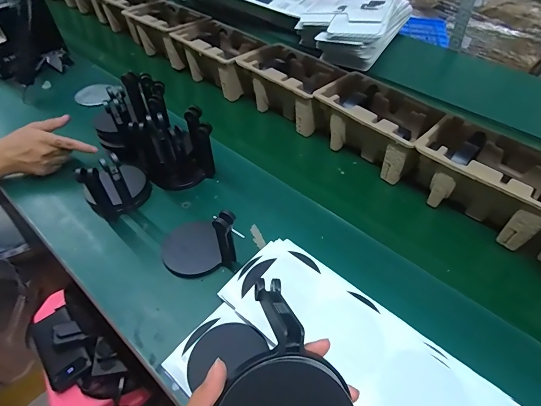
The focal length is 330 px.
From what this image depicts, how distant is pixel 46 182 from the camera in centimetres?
63.7

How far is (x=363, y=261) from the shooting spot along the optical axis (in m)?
0.510

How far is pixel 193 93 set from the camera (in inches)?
37.30

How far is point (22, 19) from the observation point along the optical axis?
835mm

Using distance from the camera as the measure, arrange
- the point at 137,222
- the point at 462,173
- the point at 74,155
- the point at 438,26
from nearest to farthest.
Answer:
the point at 462,173 < the point at 137,222 < the point at 74,155 < the point at 438,26

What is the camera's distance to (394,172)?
0.606 m

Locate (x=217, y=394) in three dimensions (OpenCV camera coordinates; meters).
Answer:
(-0.033, 0.122, 0.215)

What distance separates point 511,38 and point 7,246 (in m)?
2.093

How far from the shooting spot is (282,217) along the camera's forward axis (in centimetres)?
54.7

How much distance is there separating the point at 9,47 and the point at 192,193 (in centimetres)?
67.1

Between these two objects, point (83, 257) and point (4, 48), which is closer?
point (83, 257)

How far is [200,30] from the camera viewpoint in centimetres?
87.8

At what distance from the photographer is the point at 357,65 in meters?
0.943

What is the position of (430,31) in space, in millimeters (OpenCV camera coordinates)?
(704, -750, 1414)

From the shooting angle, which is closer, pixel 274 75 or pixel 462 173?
pixel 462 173

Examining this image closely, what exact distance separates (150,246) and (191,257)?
0.072m

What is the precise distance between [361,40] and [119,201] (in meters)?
0.757

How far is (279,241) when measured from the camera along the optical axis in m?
0.508

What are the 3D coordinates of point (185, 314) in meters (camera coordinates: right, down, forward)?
(-0.111, 0.147, 0.448)

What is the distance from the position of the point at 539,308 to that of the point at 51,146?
33.71 inches

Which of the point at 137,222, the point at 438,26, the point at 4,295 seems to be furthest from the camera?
the point at 438,26

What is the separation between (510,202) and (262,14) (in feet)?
3.457

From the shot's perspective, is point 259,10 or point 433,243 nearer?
point 433,243
